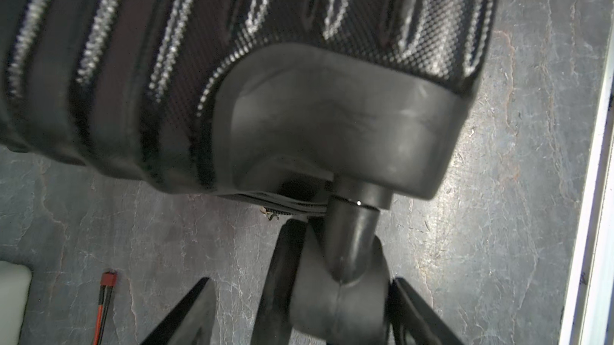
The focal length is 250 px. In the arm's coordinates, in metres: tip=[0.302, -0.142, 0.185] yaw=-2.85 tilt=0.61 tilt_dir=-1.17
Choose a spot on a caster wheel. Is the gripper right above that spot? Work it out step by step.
Caster wheel: pixel (339, 306)
Spot straight below the gripper: (299, 294)
Error right in the picture ≈ 0.013 m
Error up in the picture ≈ 0.005 m (as if seen from straight overhead; perspective puts the point's pixel below the landing spot)
Picture right, in the arm's axes = (cos(yaw), sin(yaw)) = (cos(-2.85), sin(-2.85)) = (-0.958, -0.287)
Picture up, in the arm's axes = (-sin(yaw), cos(yaw)) = (0.287, -0.958)
Move = error right × picture right + error up × picture up = 0.013 × (-0.958, -0.287) + 0.005 × (0.287, -0.958) = (-0.011, -0.009) m
Goal = tip + move = (0.302, -0.142) + (-0.011, -0.009) = (0.291, -0.151) m
Length of the move = √((-0.011)² + (-0.009)²) = 0.014 m
Lined up (within 0.02 m)? 0.014 < 0.02, so yes
